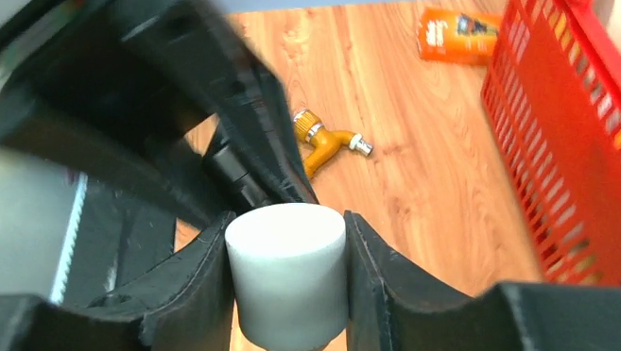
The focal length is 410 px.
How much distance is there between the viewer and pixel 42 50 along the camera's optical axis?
107 millimetres

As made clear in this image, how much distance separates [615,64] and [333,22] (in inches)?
18.30

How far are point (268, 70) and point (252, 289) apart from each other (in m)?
0.10

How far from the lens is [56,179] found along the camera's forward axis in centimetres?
50.9

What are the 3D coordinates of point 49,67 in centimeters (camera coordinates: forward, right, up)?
(11.0, -7.4, 3.1)

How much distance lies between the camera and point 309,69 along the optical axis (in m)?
0.63

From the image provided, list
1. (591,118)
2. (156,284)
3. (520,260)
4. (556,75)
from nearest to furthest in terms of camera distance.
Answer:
1. (156,284)
2. (591,118)
3. (556,75)
4. (520,260)

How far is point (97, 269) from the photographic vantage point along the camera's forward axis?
1.459 feet

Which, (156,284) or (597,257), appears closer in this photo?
(156,284)

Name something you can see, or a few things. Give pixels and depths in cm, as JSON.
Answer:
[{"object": "white elbow fitting", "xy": [285, 271], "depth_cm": 10.1}, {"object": "brass tap", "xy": [323, 139], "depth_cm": 52.1}]

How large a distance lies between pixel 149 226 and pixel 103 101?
37.1 cm

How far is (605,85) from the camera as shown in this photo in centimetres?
30.8

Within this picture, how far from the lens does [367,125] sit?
0.57 m

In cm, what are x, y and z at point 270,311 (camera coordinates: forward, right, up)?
(10.6, -1.1, -3.6)

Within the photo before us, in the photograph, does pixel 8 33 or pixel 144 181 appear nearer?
pixel 8 33

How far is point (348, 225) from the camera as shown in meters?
0.13

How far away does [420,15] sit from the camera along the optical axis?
0.70 metres

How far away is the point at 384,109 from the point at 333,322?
501 mm
